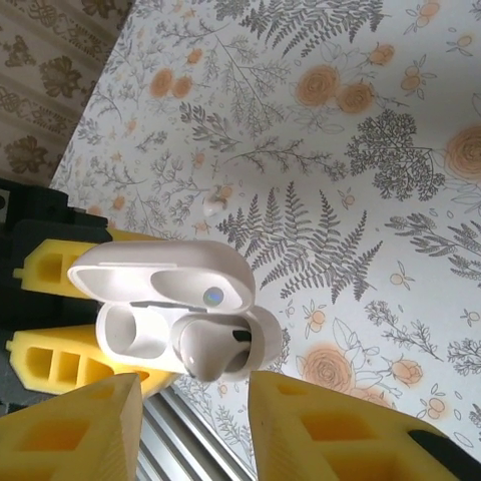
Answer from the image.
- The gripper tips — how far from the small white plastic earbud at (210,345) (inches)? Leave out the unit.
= 0.6
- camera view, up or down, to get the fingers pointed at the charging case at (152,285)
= up
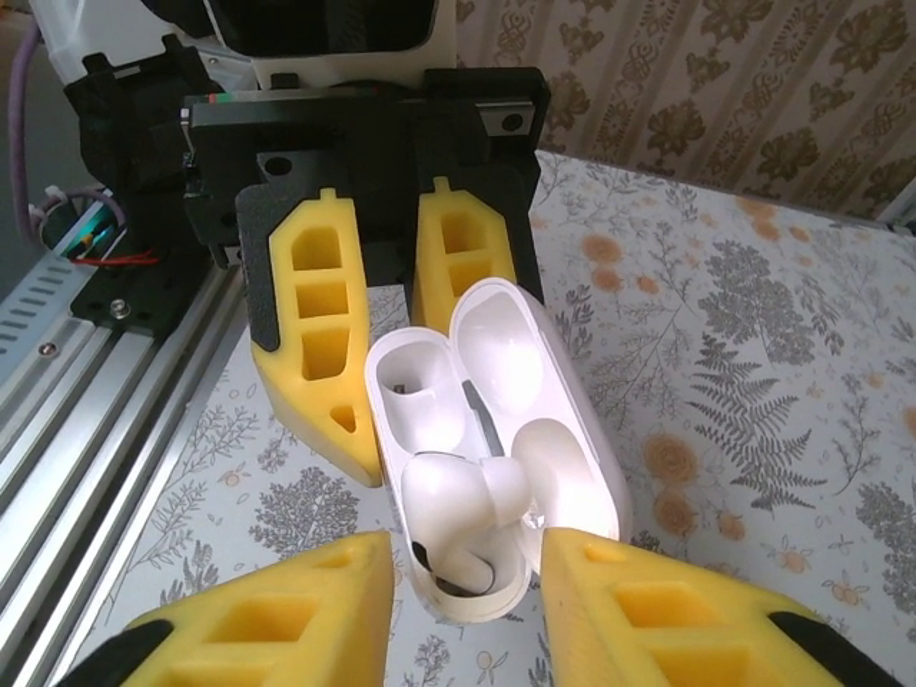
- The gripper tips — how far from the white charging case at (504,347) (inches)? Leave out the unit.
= 1.6
